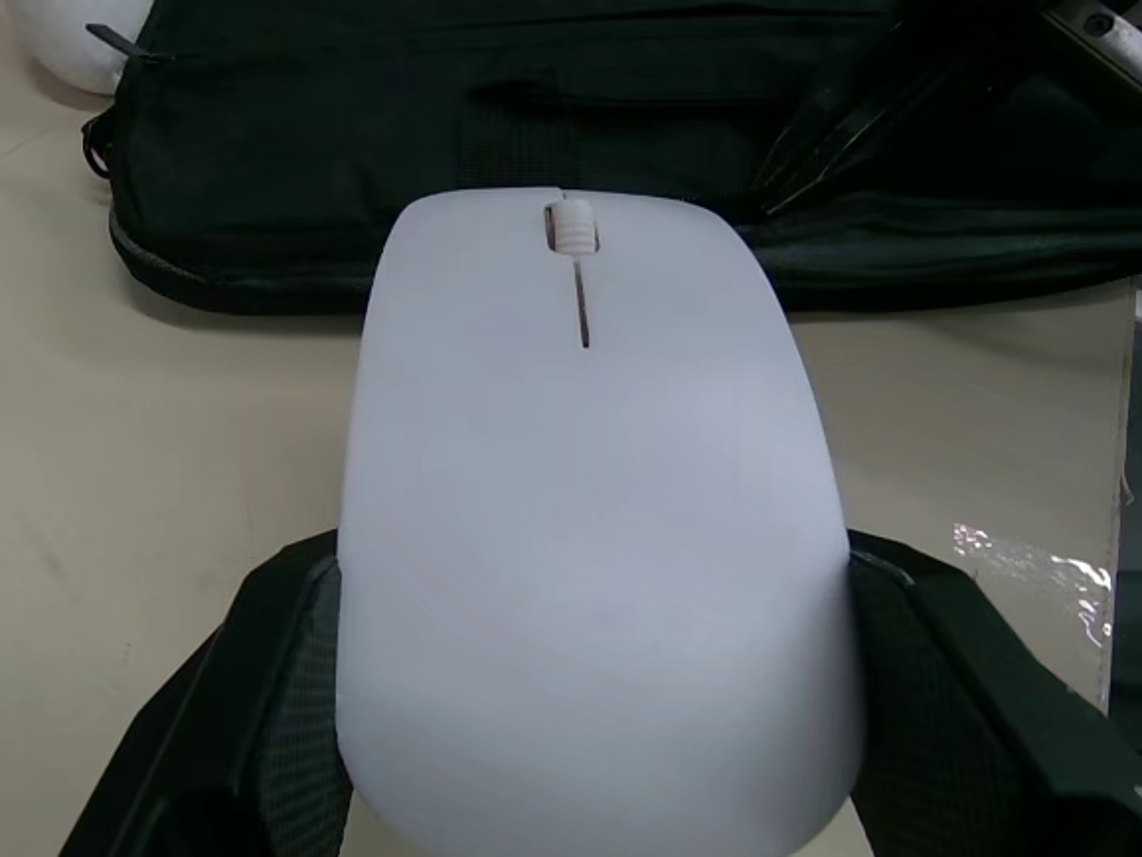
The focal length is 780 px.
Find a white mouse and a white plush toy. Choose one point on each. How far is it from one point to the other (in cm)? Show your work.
White mouse: pixel (599, 670), depth ≈ 7.5 cm
White plush toy: pixel (56, 38), depth ≈ 29.0 cm
Difference across the image ≈ 25.7 cm
Depth difference = 29.0 − 7.5 = 21.5 cm
Total distance = √(difference across the image² + depth difference²) = √(25.7² + 21.5²) = 33.5 cm
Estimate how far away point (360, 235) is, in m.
0.220
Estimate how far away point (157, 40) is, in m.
0.267
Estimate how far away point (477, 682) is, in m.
0.075
